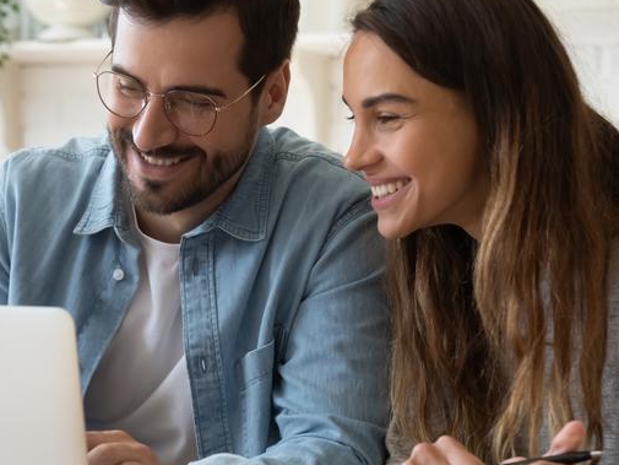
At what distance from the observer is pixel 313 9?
2423mm

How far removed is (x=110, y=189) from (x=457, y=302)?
0.45 meters

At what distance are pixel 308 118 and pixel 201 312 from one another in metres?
1.18

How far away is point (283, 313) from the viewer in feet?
4.61

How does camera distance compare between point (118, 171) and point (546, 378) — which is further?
point (118, 171)

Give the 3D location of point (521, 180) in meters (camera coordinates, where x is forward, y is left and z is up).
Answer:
(1.21, -0.20, 0.05)

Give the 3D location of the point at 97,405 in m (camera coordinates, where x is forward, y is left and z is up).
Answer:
(1.48, 0.25, -0.20)

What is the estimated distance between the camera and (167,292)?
1.48m

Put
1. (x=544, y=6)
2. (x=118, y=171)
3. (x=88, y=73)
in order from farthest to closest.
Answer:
(x=88, y=73), (x=544, y=6), (x=118, y=171)

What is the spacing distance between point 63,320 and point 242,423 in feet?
2.24

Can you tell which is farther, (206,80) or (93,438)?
(206,80)

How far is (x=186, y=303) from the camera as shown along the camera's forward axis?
4.71ft

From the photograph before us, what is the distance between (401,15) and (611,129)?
0.82ft

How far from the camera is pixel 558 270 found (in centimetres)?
119

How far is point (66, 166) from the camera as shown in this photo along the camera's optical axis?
5.10 feet

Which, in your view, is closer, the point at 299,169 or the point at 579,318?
the point at 579,318

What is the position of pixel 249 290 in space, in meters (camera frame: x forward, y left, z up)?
(1.42, 0.07, -0.07)

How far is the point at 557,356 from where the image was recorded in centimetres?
118

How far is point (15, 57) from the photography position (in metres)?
2.82

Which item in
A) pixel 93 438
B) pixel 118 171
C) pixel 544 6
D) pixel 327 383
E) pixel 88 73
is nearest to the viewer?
pixel 93 438

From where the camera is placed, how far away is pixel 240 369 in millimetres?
1416

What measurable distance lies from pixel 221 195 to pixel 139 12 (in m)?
0.24

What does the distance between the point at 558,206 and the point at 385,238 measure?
0.26 m
